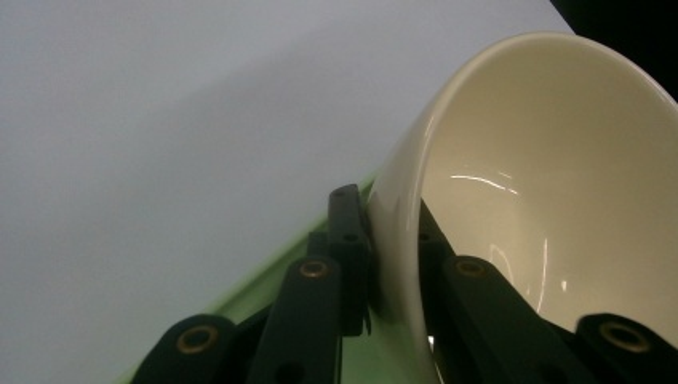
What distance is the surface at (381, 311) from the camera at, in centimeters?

Somewhere near 7.9 cm.

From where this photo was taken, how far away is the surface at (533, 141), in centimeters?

11.9 cm or so.

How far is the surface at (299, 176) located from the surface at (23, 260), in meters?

My estimate is 0.092 m.

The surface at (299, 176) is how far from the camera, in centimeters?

That's 14.5 cm.

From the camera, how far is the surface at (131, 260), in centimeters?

Around 11.2 cm.

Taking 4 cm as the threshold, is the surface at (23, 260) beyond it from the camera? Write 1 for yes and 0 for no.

1

